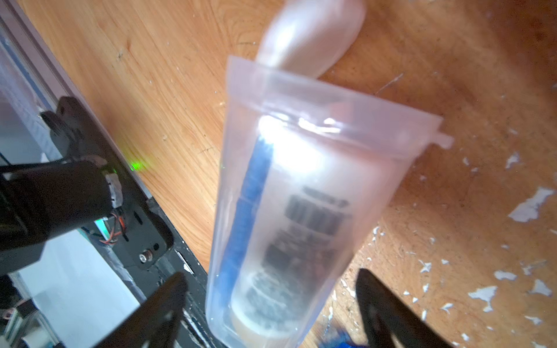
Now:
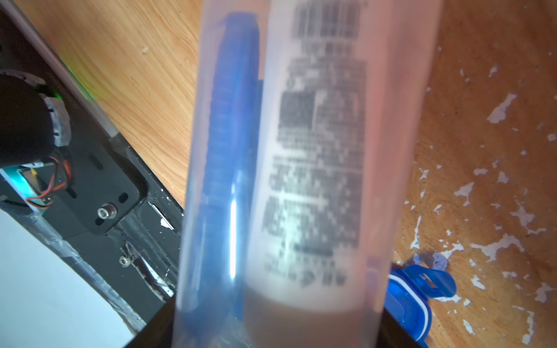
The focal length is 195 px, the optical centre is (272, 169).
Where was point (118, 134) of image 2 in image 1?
[152, 197]
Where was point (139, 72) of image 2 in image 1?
[162, 153]
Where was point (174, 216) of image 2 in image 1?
[192, 263]
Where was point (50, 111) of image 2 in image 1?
[109, 184]
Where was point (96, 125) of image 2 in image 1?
[138, 190]
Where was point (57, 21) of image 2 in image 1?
[112, 118]
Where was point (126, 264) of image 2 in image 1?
hidden
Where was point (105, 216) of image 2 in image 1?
[144, 260]
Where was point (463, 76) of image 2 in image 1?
[469, 166]
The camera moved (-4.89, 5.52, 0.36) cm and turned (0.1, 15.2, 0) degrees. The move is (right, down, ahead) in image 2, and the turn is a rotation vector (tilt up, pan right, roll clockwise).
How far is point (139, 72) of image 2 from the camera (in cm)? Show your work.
Match in image 1: (162, 153)
Lens distortion: small, but non-square pixels can throw off triangulation
Estimated depth ≈ 14.9 cm
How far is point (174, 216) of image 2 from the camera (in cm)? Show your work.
Match in image 1: (192, 263)
Lens distortion: small, but non-square pixels can throw off triangulation
Estimated depth ≈ 17.4 cm
